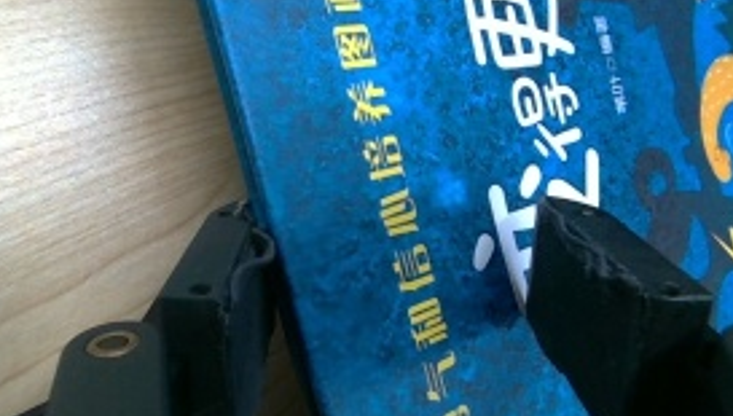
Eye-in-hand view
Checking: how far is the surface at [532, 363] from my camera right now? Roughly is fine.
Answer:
About 11 cm from the camera.
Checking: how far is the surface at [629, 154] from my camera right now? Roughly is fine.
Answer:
About 14 cm from the camera.
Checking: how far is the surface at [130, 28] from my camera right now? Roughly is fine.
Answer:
About 11 cm from the camera.
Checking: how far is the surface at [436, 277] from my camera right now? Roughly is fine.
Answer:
About 10 cm from the camera.
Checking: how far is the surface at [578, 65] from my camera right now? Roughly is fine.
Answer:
About 13 cm from the camera.
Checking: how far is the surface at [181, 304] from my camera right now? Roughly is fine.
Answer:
About 7 cm from the camera.
